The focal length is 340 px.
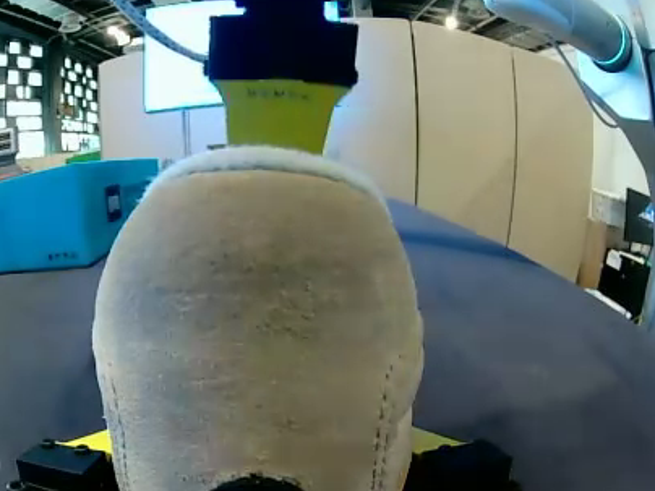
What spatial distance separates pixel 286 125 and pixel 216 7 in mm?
1973

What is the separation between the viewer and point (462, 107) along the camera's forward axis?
213.7cm

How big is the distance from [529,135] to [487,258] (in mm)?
2352

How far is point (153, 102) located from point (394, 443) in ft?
6.255

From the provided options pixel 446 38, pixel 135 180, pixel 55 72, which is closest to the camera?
pixel 135 180

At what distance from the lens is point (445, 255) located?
0.464 metres

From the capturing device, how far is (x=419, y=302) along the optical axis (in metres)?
0.302

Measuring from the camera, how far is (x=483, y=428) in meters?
0.146

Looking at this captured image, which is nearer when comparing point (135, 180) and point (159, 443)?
point (159, 443)

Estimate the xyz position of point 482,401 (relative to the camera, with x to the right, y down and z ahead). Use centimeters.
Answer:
(9.3, 8.4, 16.8)

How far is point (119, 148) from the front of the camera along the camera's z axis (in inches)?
85.20

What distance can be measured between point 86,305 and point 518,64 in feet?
9.446

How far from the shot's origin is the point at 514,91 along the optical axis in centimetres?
210.9

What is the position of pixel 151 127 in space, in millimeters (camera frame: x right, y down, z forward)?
(-1207, -895, 2127)

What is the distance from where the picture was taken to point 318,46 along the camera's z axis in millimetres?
63

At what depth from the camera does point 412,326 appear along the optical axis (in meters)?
0.065

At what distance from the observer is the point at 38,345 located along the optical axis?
184 mm

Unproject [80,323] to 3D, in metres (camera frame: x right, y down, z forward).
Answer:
(-0.207, 0.061, 0.229)

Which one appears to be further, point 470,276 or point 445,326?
point 470,276

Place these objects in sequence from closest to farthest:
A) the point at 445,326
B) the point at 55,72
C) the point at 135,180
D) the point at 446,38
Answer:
the point at 445,326, the point at 135,180, the point at 446,38, the point at 55,72

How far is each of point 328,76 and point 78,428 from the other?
0.185m

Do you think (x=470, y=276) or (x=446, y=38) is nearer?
(x=470, y=276)

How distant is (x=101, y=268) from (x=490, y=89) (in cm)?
257.6
